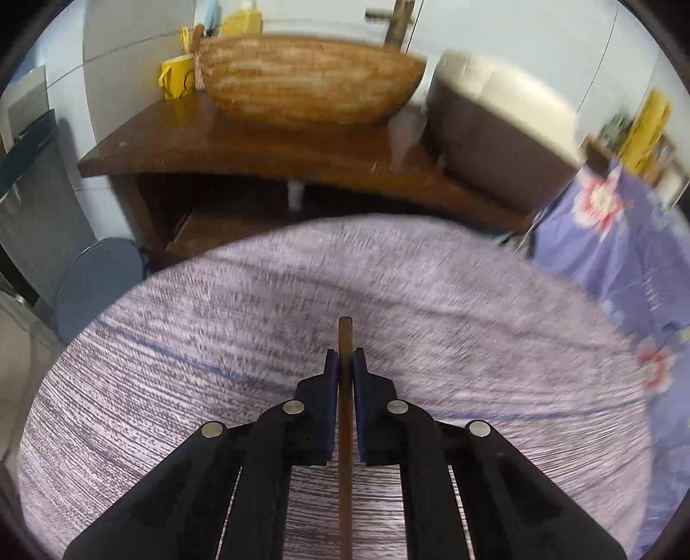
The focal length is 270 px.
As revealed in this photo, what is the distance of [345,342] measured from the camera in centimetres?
12.2

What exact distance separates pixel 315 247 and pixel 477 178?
0.247 m

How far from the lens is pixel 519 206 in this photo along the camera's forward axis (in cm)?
32.3

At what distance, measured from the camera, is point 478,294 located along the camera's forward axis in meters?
0.210

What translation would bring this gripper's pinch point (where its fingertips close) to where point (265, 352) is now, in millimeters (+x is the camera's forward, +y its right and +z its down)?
(20, -48, 3)

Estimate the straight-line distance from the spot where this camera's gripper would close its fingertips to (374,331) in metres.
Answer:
0.047

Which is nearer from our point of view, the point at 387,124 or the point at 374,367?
the point at 374,367

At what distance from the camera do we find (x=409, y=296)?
19.4 cm

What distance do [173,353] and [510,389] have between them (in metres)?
0.239

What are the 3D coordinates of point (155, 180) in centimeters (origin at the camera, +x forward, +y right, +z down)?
(37.5, -36.0, -20.6)

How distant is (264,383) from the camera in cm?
14.0

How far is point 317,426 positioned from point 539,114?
0.352 metres

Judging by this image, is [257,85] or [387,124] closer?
[257,85]

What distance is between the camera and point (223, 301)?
0.163 metres

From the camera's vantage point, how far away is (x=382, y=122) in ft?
1.296

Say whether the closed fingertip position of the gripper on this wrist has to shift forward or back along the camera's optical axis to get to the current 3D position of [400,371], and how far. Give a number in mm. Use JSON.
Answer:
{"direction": "forward", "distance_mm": 30}

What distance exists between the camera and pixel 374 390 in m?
0.086

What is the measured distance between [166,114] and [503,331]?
63.4 centimetres

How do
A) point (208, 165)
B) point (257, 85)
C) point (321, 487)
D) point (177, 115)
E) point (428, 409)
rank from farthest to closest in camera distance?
point (177, 115) > point (208, 165) > point (257, 85) > point (428, 409) > point (321, 487)

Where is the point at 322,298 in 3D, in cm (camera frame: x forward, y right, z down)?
(17.9, -1.6, 0.6)

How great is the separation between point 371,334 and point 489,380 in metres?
0.097

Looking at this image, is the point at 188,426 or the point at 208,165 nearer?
the point at 188,426

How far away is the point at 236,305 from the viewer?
0.537ft

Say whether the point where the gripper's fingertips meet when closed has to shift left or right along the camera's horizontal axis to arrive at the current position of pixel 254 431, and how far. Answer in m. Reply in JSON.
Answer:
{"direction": "left", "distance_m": 0.025}

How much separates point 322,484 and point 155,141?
0.468 metres

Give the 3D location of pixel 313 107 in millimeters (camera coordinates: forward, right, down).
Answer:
(281, -41, -235)

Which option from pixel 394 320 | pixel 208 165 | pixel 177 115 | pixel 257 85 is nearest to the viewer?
pixel 394 320
